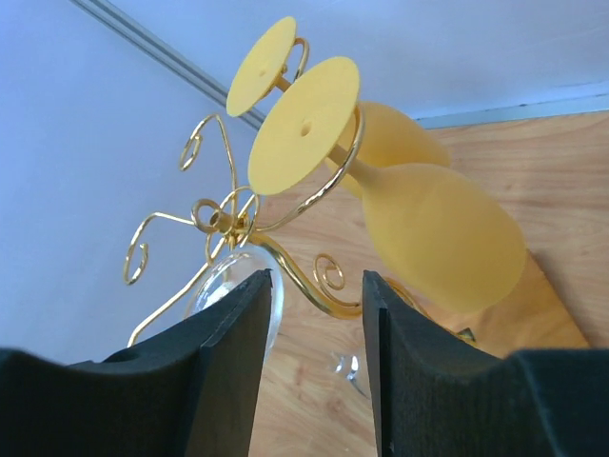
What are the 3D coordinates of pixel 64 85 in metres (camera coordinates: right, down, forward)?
(-0.414, -0.248, 0.730)

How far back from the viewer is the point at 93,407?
0.151 ft

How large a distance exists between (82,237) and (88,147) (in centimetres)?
16.4

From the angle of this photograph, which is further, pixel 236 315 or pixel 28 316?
pixel 28 316

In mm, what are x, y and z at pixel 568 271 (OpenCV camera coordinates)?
(267, 44, 393)

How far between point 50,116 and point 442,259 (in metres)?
0.744

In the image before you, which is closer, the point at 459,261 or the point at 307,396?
the point at 459,261

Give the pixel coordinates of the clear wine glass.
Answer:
(229, 278)

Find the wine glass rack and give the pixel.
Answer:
(218, 221)

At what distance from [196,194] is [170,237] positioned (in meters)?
0.104

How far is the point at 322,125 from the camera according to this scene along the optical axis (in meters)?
0.182

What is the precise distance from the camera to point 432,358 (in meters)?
0.071

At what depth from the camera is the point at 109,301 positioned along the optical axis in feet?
2.652

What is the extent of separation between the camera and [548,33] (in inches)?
16.22

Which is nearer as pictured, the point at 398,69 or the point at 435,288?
the point at 435,288

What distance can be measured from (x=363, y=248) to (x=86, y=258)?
517mm

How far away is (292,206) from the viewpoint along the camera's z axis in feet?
2.684

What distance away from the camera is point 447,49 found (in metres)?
0.499

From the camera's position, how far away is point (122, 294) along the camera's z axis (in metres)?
0.820
